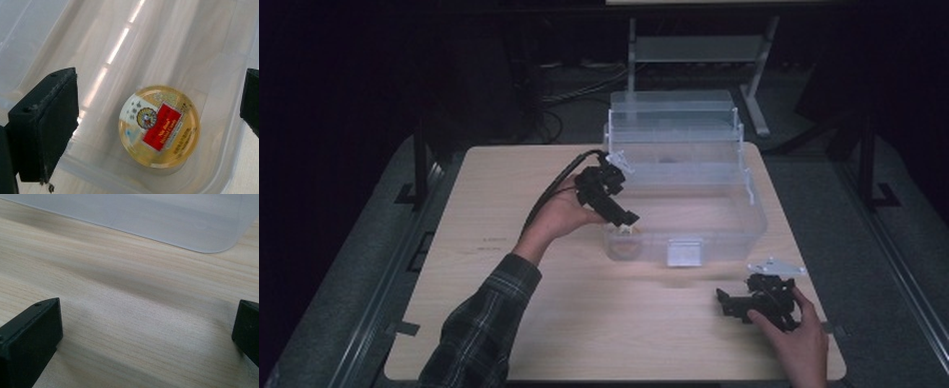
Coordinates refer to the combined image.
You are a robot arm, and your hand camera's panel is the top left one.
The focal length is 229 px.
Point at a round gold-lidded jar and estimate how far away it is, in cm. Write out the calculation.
Position in the image: (159, 126)
Edge pixels: (159, 86), (159, 168)
Size in pixels = 168 − 86 = 82 px
Real size ≈ 7.4 cm
Depth = focal length × real size ÷ size in pixels = 229 × 7.4 ÷ 82 = 20.7 cm
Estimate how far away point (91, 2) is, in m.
0.28
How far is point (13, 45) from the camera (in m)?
0.26
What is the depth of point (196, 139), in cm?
20.8
